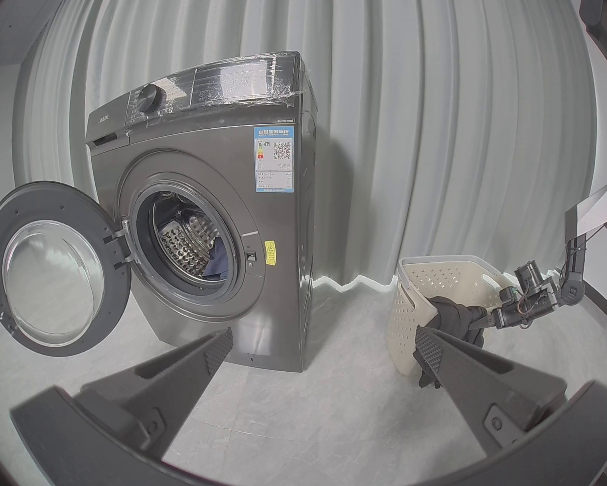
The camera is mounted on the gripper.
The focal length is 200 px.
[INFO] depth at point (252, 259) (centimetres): 40.7
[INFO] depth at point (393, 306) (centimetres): 62.3
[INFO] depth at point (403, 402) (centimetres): 47.5
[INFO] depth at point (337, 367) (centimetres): 62.6
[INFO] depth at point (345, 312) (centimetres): 87.4
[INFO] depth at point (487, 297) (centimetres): 52.6
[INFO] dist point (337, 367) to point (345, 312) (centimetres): 28.7
